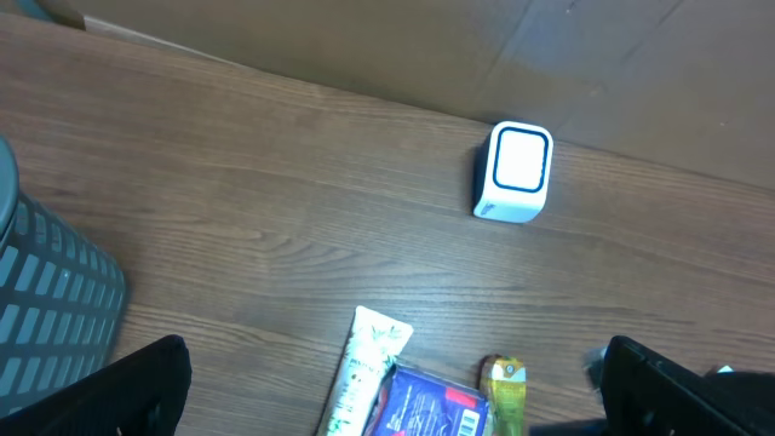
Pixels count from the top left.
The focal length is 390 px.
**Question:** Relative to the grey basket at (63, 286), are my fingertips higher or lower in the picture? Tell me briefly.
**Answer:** The fingertips are lower in the picture.

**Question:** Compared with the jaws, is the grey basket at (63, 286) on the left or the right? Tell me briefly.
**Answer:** Left!

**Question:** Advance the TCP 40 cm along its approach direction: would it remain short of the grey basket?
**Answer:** nope

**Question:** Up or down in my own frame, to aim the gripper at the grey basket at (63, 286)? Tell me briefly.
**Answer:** Go down.

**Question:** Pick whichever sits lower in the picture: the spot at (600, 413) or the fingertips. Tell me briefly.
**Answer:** In the picture, the spot at (600, 413) appears lower than the fingertips.

